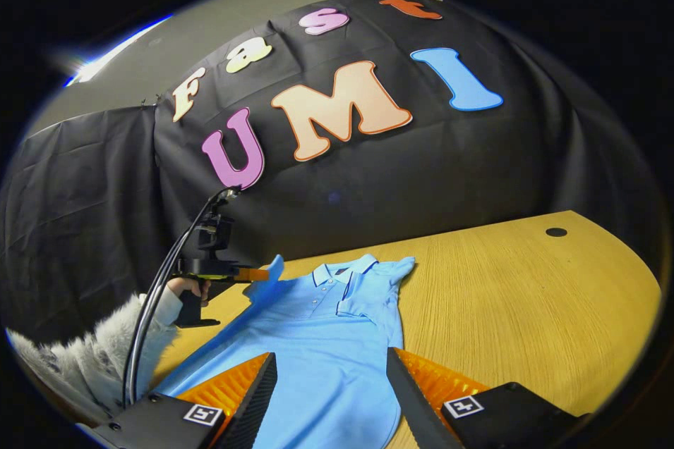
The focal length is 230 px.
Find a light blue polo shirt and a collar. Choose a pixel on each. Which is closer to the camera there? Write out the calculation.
Light blue polo shirt: pixel (320, 317), depth ≈ 37.0 cm
Collar: pixel (358, 266), depth ≈ 51.5 cm
Compare the depths: 37.0 < 51.5
Answer: light blue polo shirt
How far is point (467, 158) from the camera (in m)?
0.45
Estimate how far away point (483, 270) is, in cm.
32.7
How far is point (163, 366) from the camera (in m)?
0.33
